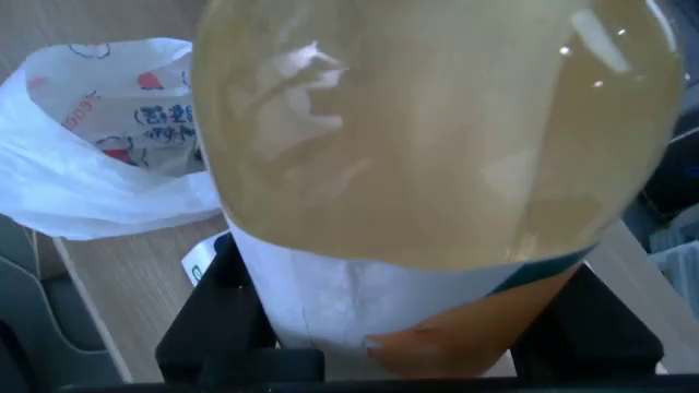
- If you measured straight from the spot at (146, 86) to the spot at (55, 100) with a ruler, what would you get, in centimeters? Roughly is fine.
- Straight line: 10 centimeters.
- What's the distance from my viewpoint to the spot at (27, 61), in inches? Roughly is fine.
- It's 12 inches away.
